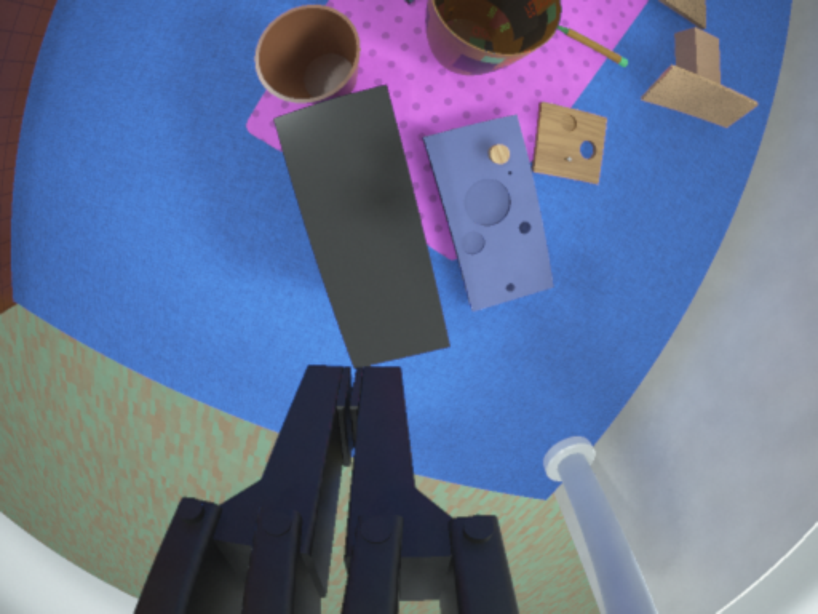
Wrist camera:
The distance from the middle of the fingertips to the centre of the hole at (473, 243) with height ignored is 10.3 cm.
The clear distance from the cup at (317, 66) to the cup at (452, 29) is 5.6 cm.
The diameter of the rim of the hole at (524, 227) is 1.5 cm.
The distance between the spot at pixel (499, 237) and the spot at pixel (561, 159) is 11.8 cm.
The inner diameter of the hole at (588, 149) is 2.3 cm.
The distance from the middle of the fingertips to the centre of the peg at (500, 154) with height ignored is 13.4 cm.
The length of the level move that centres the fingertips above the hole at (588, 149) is 24.6 cm.
